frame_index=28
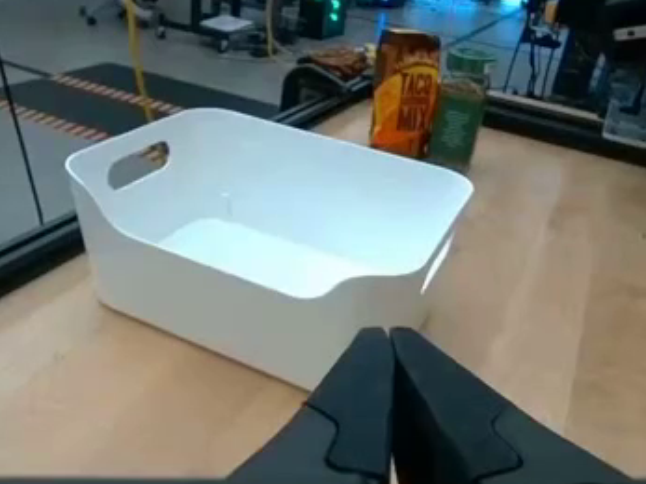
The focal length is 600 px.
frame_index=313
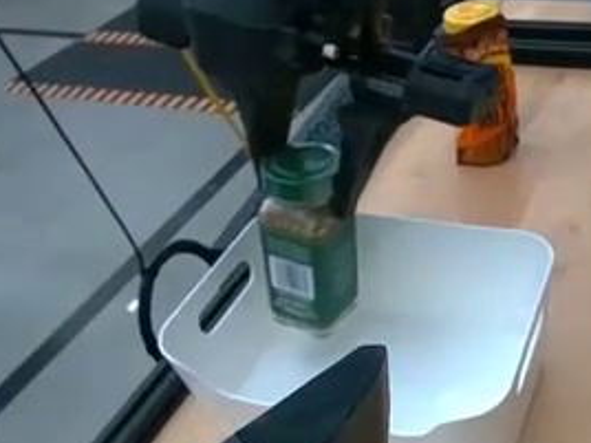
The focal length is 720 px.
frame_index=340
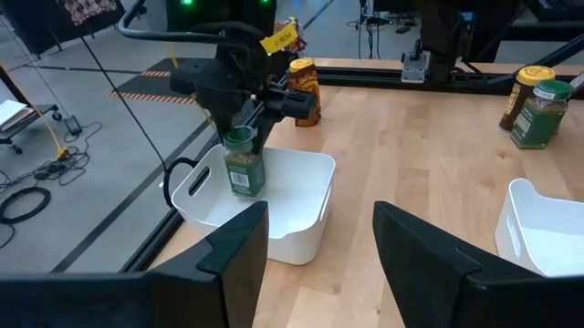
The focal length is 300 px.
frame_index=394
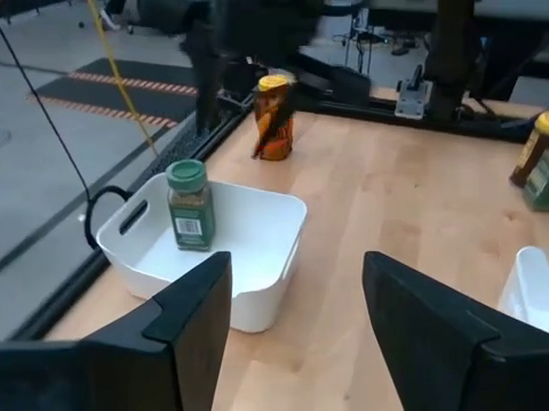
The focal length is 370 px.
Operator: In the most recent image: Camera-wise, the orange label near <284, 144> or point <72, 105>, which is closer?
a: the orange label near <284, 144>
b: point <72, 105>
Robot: a
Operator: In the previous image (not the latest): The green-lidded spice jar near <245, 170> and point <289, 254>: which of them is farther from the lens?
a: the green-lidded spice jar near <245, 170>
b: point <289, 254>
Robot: a
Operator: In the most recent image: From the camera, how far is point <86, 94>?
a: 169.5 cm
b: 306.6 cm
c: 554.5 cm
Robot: b
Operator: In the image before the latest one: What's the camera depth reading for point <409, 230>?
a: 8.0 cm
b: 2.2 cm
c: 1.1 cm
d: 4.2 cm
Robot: a
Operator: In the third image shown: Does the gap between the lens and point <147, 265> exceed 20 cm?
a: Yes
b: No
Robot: a
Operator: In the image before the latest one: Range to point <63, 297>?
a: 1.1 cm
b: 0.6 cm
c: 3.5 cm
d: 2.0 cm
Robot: c
